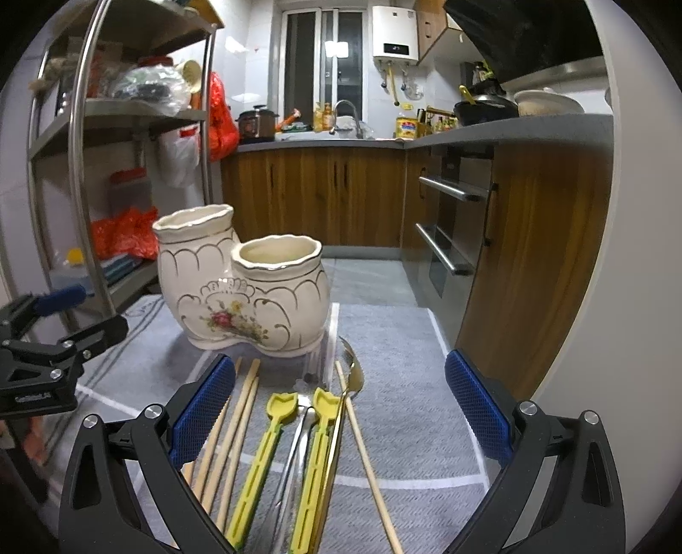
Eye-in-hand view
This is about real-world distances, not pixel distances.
The segment joining pixel x=538, y=300 and pixel x=441, y=137 has a length of 660 mm.
The distance from pixel x=477, y=155 to pixel x=508, y=291 is 369 mm.
Pixel x=274, y=446 and pixel x=500, y=146 sit about 643 mm from each other.
The depth of pixel x=274, y=446 is 155 mm.
The depth at pixel x=538, y=300 is 353 mm.
The additional distance from the camera to pixel x=477, y=155, beyond pixel x=508, y=291, is 109 mm.
